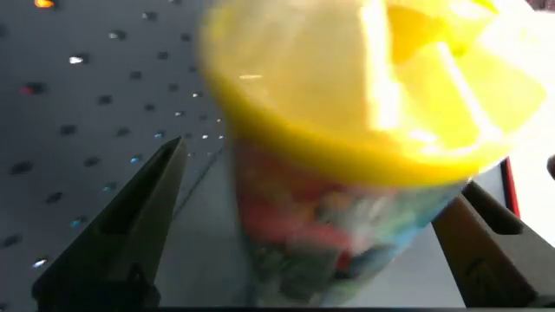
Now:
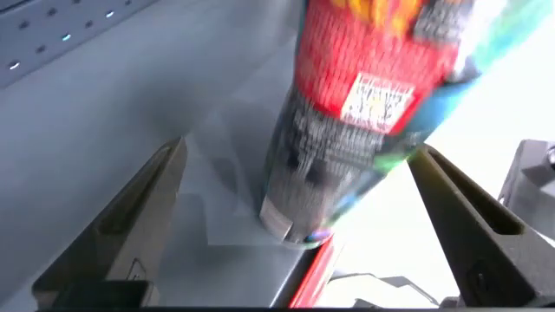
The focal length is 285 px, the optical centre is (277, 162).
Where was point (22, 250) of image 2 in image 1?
out of view
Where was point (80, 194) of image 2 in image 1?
out of view
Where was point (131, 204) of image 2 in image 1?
on the gripper
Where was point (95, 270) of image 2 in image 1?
on the gripper
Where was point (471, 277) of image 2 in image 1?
on the gripper
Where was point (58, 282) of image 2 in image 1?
on the gripper
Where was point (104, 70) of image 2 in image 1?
out of view
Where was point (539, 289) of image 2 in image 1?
on the gripper
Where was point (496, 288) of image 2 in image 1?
on the gripper
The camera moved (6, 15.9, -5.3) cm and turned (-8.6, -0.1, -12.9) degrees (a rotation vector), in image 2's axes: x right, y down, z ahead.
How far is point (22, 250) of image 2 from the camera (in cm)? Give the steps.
Match in image 1: out of view, so can't triangulate
Estimated depth ~ 18.2 cm
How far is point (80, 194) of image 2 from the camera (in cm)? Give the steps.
Match in image 1: out of view, so can't triangulate
Estimated depth ~ 20.5 cm
